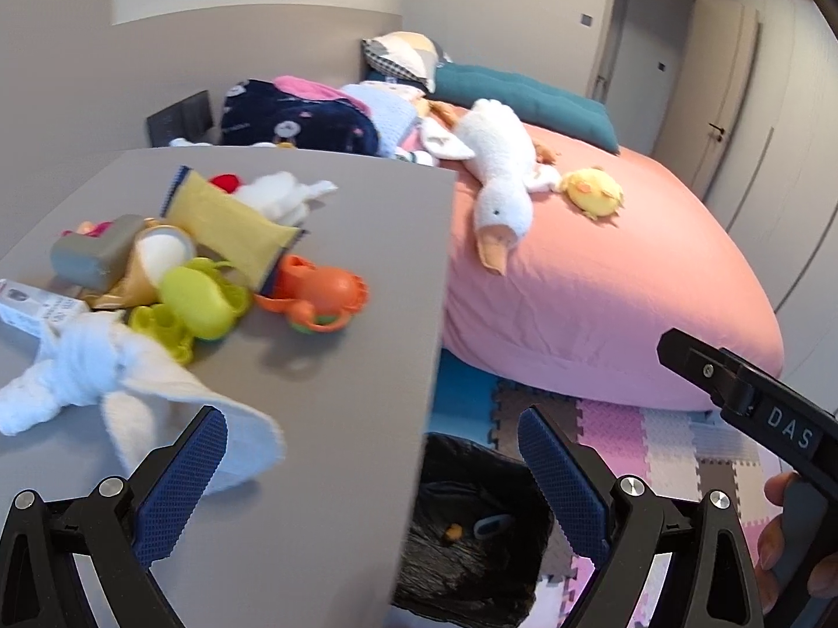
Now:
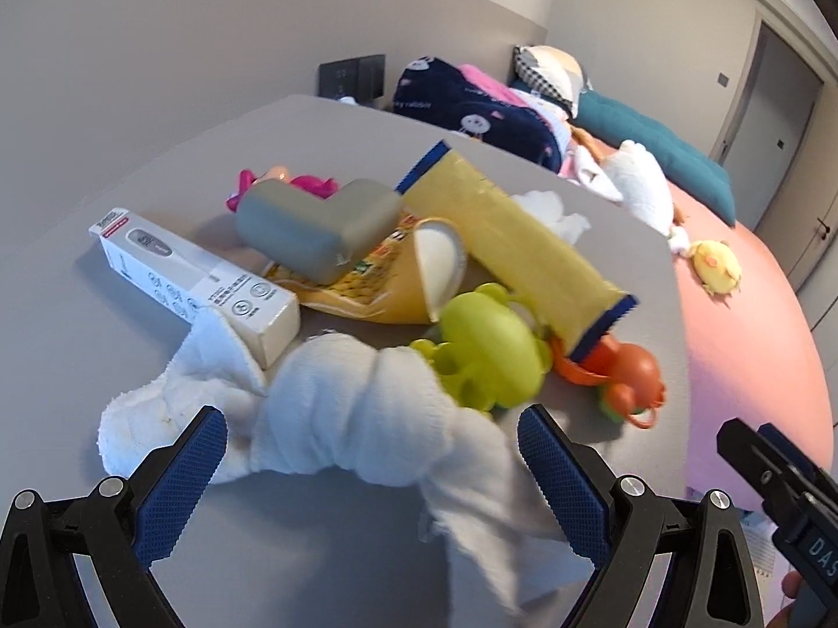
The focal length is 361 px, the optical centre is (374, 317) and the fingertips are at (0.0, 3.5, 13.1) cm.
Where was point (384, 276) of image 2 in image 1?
[129, 275]
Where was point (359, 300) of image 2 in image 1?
[120, 295]
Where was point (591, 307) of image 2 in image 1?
[264, 249]
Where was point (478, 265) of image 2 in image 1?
[205, 248]
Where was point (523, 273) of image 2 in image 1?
[222, 242]
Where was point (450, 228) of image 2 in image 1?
[171, 229]
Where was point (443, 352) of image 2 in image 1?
[161, 312]
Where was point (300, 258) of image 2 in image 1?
[85, 279]
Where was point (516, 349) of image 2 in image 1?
[200, 296]
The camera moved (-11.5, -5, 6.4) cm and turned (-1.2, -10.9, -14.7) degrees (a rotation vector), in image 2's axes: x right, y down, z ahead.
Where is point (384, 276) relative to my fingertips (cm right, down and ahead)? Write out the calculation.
In image 1: (129, 275)
Lens distortion: too large to triangulate
Estimated depth ~ 16.0 cm
Right of the camera = (x - centre x) * depth / focal length = (384 - 374) * 16.0 / 361 = 0.4 cm
Down from the camera = (y - centre y) * depth / focal length = (276 - 317) * 16.0 / 361 = -1.8 cm
From the fingertips = (right, down, depth) - fingertips = (0.4, -1.8, 16.0) - (0.0, 3.5, 13.1) = (0.4, -5.3, 2.9) cm
Is that point where the fingertips would close? no
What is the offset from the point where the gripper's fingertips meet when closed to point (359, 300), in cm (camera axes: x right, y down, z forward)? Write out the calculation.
In image 1: (120, 295)
Lens distortion: too large to triangulate
Estimated depth ~ 16.2 cm
Right of the camera = (x - centre x) * depth / focal length = (359 - 374) * 16.2 / 361 = -0.7 cm
Down from the camera = (y - centre y) * depth / focal length = (300 - 317) * 16.2 / 361 = -0.8 cm
From the fingertips = (right, down, depth) - fingertips = (-0.7, -0.8, 16.2) - (0.0, 3.5, 13.1) = (-0.7, -4.3, 3.1) cm
Is that point where the fingertips would close? no
